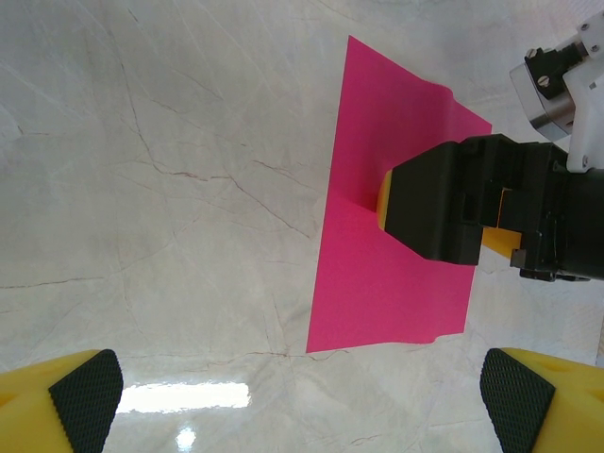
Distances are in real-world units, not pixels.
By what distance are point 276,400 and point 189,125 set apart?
153 millimetres

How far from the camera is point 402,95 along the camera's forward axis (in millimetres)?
253

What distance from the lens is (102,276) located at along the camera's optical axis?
0.147 metres

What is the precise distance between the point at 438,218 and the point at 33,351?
181mm

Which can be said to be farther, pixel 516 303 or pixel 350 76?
pixel 516 303

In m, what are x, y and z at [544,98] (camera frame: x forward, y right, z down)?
(0.198, 0.134, -0.070)

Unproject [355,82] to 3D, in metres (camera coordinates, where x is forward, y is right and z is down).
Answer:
(0.225, 0.036, -0.088)

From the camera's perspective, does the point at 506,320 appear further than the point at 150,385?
Yes

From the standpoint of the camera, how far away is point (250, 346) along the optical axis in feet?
0.634

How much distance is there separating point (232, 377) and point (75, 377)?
0.397 feet

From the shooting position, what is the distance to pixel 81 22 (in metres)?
0.136

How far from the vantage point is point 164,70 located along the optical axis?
0.156 metres

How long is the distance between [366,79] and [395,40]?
0.042m

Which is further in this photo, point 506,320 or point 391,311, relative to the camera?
point 506,320

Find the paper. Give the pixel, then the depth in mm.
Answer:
(373, 283), 250 mm

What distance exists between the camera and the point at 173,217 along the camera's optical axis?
0.163 metres

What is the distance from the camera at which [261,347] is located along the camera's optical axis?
0.198 meters

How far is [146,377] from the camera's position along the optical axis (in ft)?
0.528
